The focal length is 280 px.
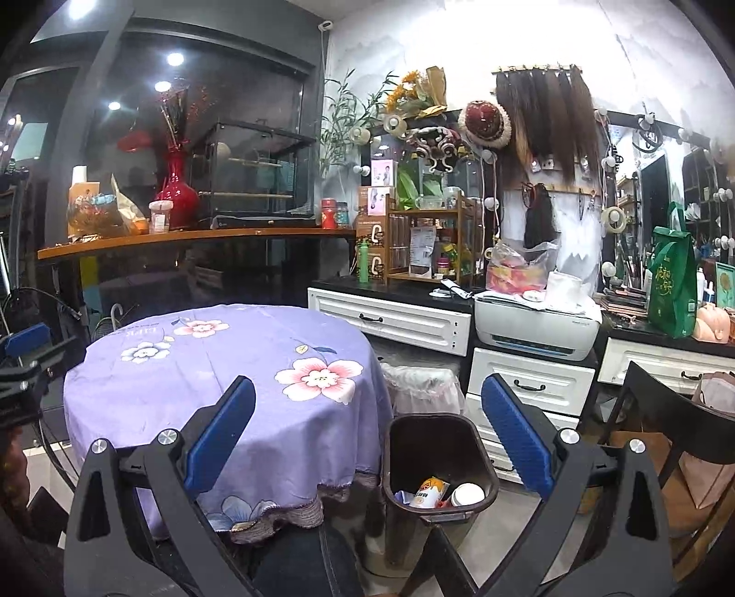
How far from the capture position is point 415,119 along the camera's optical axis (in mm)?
1118

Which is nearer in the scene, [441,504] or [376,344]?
[441,504]

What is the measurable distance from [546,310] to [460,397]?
1.415 ft

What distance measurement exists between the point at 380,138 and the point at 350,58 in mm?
826

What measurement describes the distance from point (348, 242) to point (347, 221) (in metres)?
0.123

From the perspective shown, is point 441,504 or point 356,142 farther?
point 356,142

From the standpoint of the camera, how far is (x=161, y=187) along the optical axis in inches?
44.23

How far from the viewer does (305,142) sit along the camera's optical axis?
1402 mm

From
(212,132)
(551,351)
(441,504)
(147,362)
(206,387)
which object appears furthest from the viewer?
(212,132)

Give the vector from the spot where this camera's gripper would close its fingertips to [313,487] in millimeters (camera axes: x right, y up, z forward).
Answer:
(-80, -240, 205)

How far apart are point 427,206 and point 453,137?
0.343m

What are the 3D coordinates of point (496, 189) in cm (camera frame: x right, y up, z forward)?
(54.5, 45.3, 105.0)

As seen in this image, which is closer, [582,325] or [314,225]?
[582,325]

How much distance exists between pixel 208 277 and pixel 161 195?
45.88 inches

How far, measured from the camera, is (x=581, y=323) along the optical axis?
2.041ft

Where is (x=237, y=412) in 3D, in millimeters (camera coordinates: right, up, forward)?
(-51, -46, 96)

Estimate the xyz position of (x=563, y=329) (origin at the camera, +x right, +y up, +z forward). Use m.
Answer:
(0.556, -0.092, 0.660)

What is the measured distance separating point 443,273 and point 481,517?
1.024 meters

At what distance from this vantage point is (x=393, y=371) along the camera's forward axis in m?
1.063

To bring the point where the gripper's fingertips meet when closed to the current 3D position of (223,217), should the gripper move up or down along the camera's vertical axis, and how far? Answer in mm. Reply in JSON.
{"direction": "up", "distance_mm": 363}

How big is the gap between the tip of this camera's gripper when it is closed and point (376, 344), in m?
1.201

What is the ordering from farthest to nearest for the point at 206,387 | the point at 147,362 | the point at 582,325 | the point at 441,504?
the point at 582,325 → the point at 441,504 → the point at 147,362 → the point at 206,387

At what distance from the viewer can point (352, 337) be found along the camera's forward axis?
69.1cm

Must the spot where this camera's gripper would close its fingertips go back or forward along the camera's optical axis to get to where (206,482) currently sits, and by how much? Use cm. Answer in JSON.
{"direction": "back", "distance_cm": 6.6}

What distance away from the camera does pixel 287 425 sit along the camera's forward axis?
34.3 cm

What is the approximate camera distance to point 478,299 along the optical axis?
834 mm

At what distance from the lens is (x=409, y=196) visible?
3.820ft
